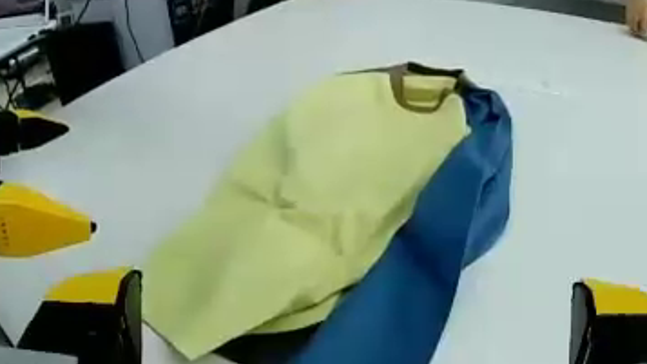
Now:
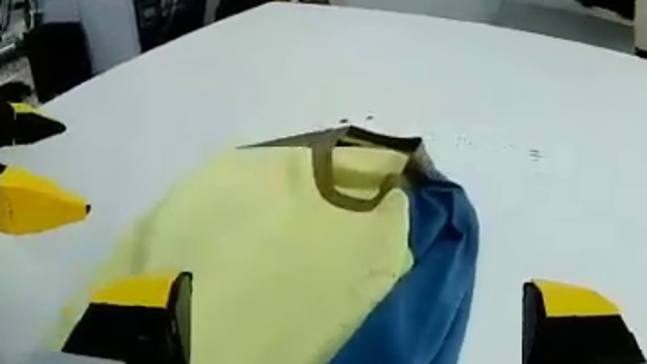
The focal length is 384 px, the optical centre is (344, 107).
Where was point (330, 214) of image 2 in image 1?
[407, 117]
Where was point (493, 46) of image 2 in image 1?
[507, 19]
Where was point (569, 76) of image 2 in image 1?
[571, 40]
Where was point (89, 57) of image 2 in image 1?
[121, 54]
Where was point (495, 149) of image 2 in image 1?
[515, 82]
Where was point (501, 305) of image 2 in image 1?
[531, 163]
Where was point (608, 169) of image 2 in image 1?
[601, 96]
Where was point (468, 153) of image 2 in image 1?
[495, 84]
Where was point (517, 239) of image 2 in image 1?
[537, 130]
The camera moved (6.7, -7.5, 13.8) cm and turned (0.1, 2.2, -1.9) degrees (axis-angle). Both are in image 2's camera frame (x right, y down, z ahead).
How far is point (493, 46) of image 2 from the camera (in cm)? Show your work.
Same point in image 1: (507, 19)
Lens distortion: too large to triangulate
Depth ~ 74.9 cm
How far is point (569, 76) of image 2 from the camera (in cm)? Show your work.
Same point in image 1: (571, 40)
Lens distortion: too large to triangulate
Depth ~ 61.4 cm
